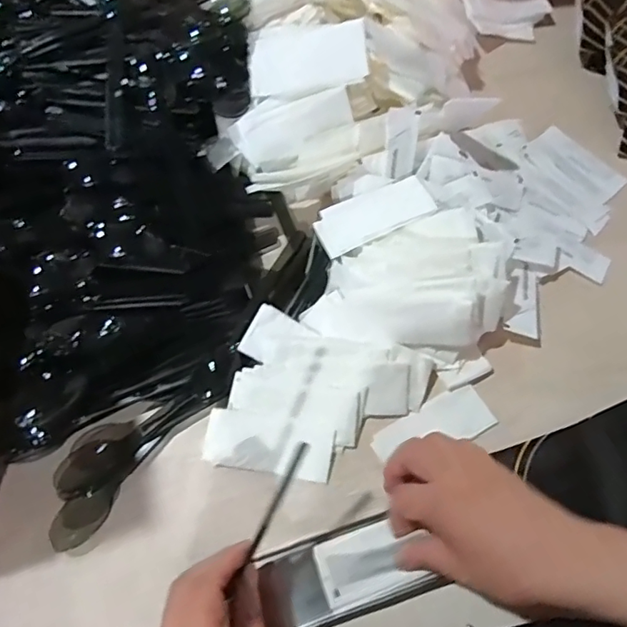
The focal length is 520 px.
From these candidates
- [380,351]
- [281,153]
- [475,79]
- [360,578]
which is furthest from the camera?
[475,79]

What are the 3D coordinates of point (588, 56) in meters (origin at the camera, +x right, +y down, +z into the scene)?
(0.287, -0.267, 0.542)

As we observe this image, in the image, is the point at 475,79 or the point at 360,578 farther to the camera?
the point at 475,79

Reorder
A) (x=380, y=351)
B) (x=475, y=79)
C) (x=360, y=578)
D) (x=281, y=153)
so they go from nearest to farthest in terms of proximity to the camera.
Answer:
(x=360, y=578)
(x=380, y=351)
(x=281, y=153)
(x=475, y=79)

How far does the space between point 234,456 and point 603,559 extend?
0.25m

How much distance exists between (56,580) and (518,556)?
317mm

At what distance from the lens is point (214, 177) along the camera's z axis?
0.47 meters

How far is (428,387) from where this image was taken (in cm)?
42.3

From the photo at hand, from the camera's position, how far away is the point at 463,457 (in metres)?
0.37

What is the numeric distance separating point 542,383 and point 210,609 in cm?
30.2

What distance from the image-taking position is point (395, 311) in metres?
0.42

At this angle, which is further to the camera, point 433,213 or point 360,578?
point 433,213

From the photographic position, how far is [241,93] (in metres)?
0.46

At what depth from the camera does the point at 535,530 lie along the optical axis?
1.080ft

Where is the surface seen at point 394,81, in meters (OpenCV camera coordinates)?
(0.071, -0.204, 0.458)

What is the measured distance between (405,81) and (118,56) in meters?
0.24

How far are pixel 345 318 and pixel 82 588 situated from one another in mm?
274

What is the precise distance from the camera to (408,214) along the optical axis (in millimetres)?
428

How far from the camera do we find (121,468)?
400 millimetres

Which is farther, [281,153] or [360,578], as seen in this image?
[281,153]

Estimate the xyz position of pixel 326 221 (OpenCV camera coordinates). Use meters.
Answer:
(0.011, -0.078, 0.442)

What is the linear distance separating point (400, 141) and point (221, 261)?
7.25 inches

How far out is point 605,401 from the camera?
0.43 m
